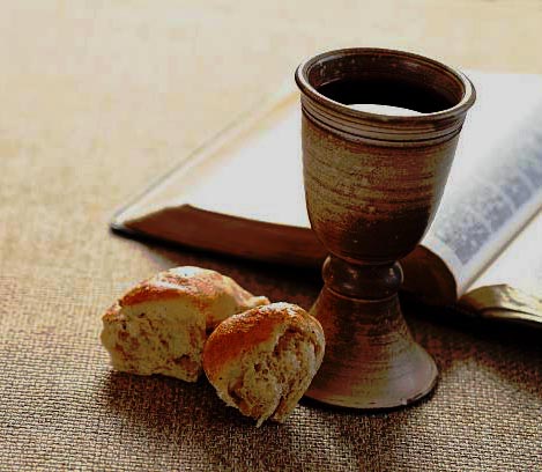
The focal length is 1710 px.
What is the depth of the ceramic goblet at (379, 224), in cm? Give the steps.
Endpoints: (384, 48), (384, 407)
Real size: about 17.1 cm
Apparent size = 407 - 48 = 359 px
Depth = focal length * real size / apparent size = 1710 * 17.1 / 359 = 81.5 cm
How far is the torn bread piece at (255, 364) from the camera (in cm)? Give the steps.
Endpoints: (298, 306), (227, 406)
Real size: about 5.7 cm
Apparent size = sqrt((298 - 227)^2 + (406 - 306)^2) = 123 px
Depth = focal length * real size / apparent size = 1710 * 5.7 / 123 = 79.2 cm
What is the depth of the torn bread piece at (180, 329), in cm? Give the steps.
Endpoints: (218, 272), (124, 372)
Real size: about 6.7 cm
Apparent size = sqrt((218 - 124)^2 + (372 - 272)^2) = 137 px
Depth = focal length * real size / apparent size = 1710 * 6.7 / 137 = 83.6 cm
